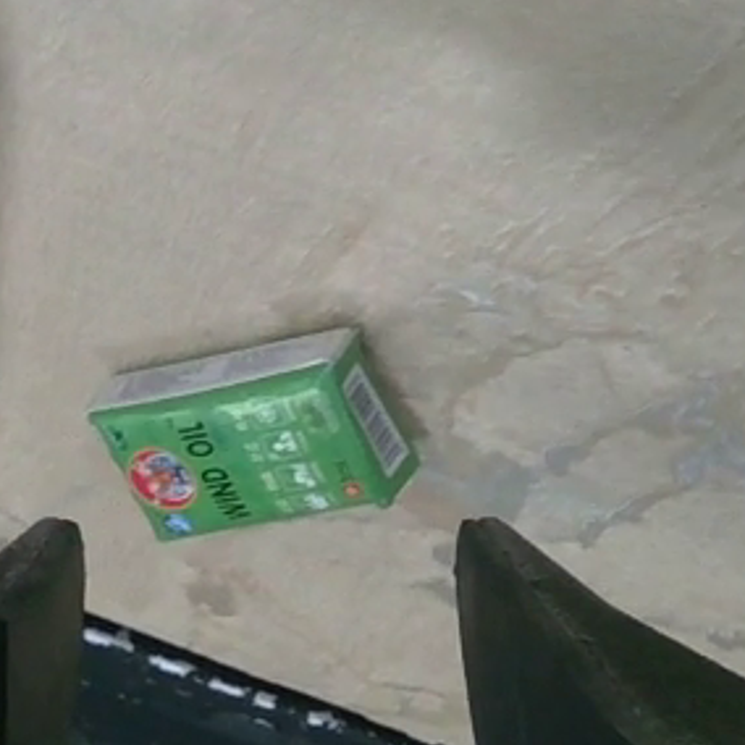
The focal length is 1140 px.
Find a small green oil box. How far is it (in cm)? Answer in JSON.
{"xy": [255, 436], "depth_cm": 22.0}
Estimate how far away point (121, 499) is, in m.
0.27
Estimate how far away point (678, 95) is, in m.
0.18
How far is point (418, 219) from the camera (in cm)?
20.5
